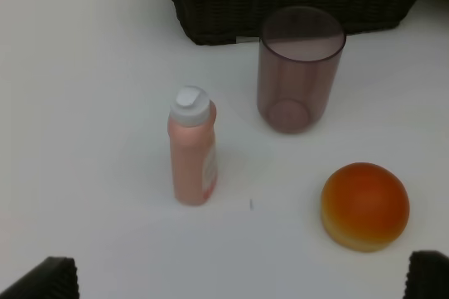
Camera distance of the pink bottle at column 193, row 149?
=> 35.2 centimeters.
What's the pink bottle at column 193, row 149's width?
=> 3.3 centimeters.
